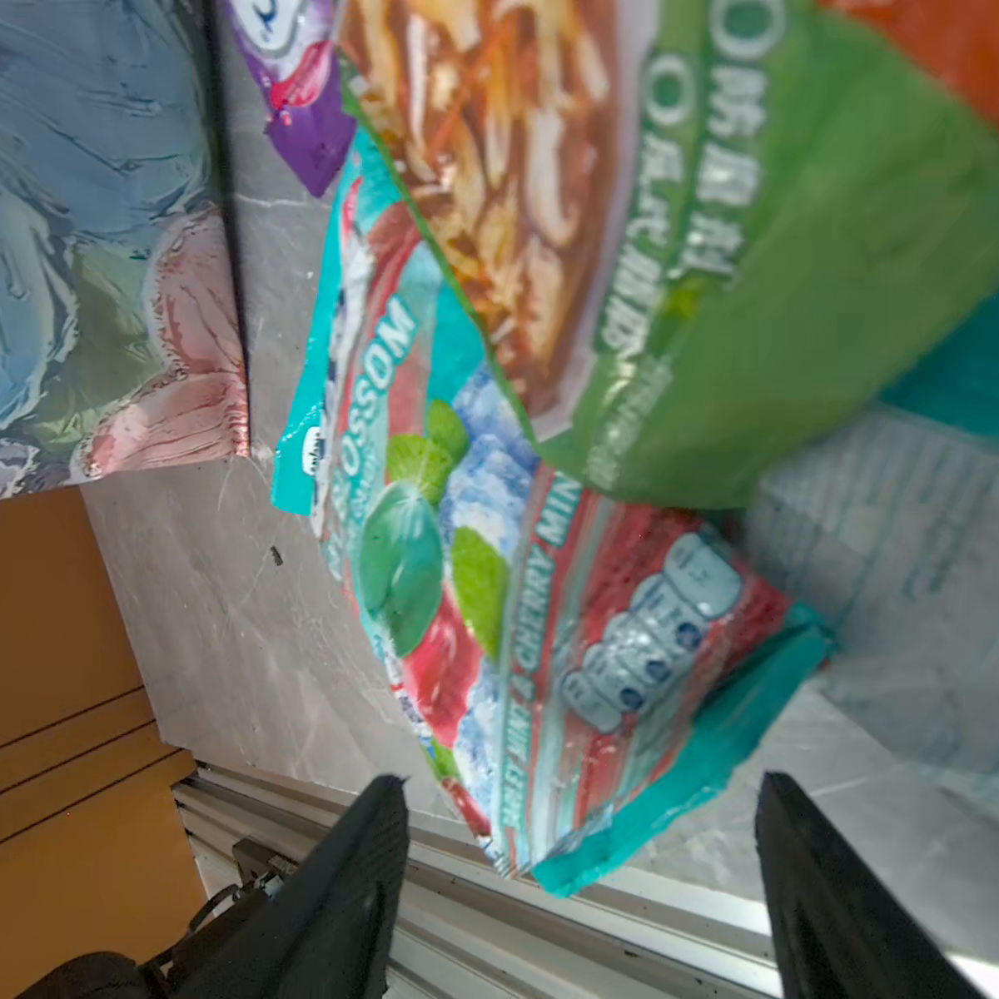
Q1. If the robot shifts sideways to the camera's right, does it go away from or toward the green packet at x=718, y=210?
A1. toward

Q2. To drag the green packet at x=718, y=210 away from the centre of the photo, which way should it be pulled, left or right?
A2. right

